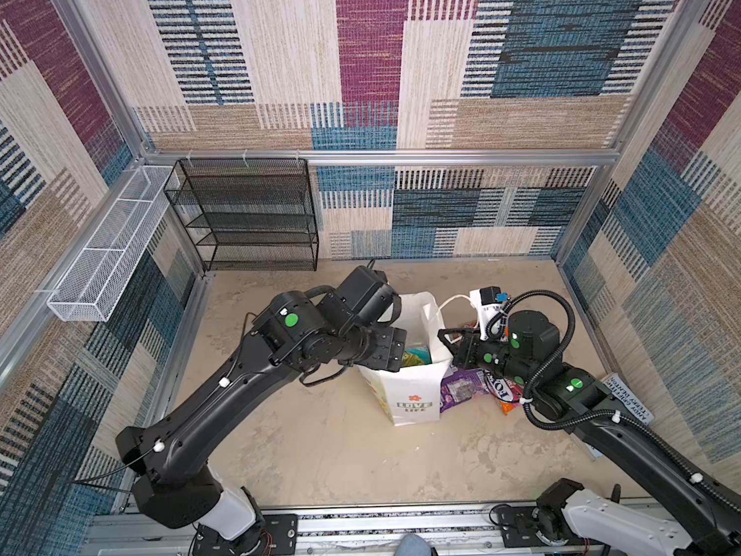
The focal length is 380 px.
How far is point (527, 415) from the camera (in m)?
0.546
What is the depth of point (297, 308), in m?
0.416
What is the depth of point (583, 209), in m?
1.113
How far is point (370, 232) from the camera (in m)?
1.198
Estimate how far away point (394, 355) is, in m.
0.567
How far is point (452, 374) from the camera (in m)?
0.948
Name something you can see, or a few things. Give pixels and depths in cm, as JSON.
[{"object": "black wire shelf rack", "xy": [250, 214], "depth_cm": 113.5}]
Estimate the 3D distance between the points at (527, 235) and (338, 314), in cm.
98.3
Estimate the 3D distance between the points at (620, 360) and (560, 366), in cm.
57.9
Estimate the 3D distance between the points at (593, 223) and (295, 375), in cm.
106.6
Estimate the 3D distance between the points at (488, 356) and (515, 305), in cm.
10.0
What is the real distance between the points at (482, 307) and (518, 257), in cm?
72.4
